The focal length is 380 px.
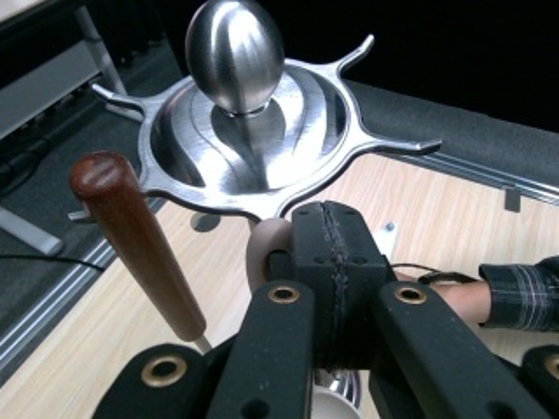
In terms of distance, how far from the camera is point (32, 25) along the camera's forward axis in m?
1.018

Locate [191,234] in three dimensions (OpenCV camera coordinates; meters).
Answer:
(-0.140, 0.040, 0.608)

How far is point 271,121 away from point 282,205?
3.6 centimetres

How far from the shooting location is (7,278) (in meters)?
1.420

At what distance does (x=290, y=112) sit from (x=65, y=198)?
177.6 centimetres

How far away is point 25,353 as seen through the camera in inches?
48.46

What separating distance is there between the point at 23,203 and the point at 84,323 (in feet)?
4.678

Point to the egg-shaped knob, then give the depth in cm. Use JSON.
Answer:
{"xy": [234, 48], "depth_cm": 11.9}

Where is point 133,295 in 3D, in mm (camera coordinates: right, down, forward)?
(-208, 123, 547)

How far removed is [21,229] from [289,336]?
5.835ft

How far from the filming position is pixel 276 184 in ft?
0.429

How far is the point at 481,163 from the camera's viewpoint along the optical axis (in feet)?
4.973

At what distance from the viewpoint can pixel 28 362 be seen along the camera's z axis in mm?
502

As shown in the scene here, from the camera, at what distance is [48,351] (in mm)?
507

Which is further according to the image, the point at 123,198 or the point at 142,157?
the point at 142,157

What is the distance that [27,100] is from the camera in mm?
1607

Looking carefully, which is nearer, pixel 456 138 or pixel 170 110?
pixel 170 110

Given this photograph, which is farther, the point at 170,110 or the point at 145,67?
the point at 145,67
